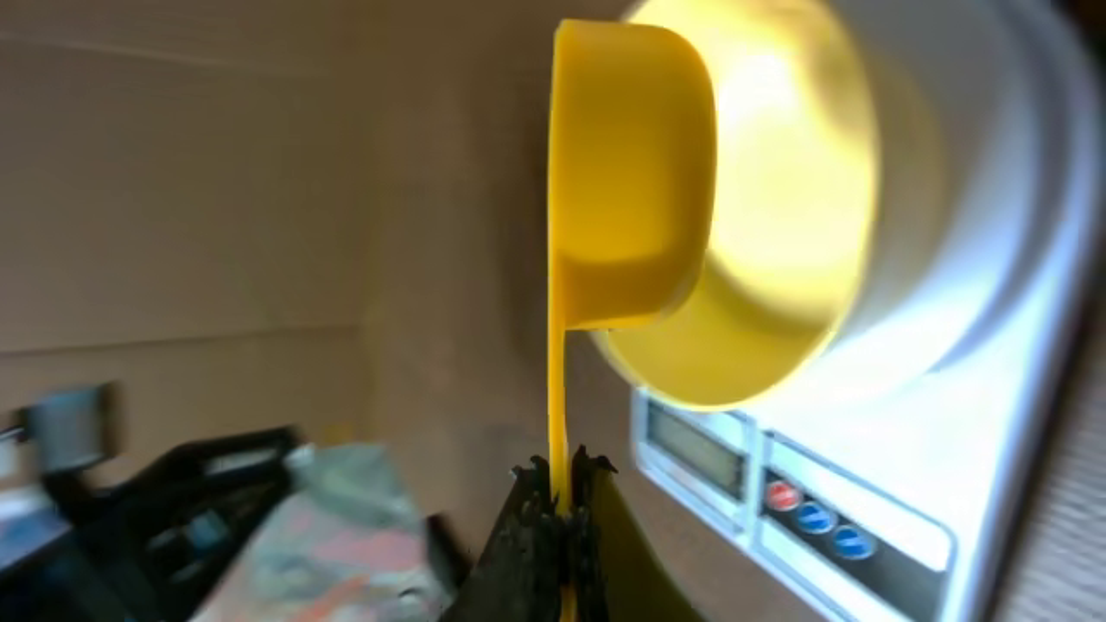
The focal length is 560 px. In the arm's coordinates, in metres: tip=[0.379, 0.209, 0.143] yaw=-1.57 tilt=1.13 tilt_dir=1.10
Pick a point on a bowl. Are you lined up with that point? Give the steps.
Bowl: pixel (787, 225)
Going straight down, the gripper lands at: (950, 436)
Error right in the image ~ -0.036 m
Error up in the image ~ 0.061 m
Image right, in the arm's axes = (cos(yaw), sin(yaw)) = (cos(-1.57), sin(-1.57)) = (0.001, -1.000)
Image up, in the arm's axes = (-sin(yaw), cos(yaw)) = (1.000, 0.001)
Move = error right * image right + error up * image up = -0.036 * (0.001, -1.000) + 0.061 * (1.000, 0.001) = (0.061, 0.036) m
New position = tip + move = (0.379, 0.209) + (0.061, 0.036) = (0.440, 0.245) m
Distance to move = sqrt(0.061**2 + 0.036**2) = 0.071 m
Lined up (within 0.02 m)? 0.071 >= 0.02, so no
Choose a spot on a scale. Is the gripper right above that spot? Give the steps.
Scale: pixel (1001, 398)
Going straight down, the gripper lands at: (950, 436)
Error right in the image ~ 0.012 m
Error up in the image ~ 0.013 m
Image right, in the arm's axes = (cos(yaw), sin(yaw)) = (cos(-1.57), sin(-1.57)) = (0.001, -1.000)
Image up, in the arm's axes = (-sin(yaw), cos(yaw)) = (1.000, 0.001)
Move = error right * image right + error up * image up = 0.012 * (0.001, -1.000) + 0.013 * (1.000, 0.001) = (0.013, -0.012) m
New position = tip + move = (0.379, 0.209) + (0.013, -0.012) = (0.392, 0.197) m
Distance to move = sqrt(0.013**2 + (-0.012)**2) = 0.018 m
Lined up (within 0.02 m)? 0.018 < 0.02, so yes
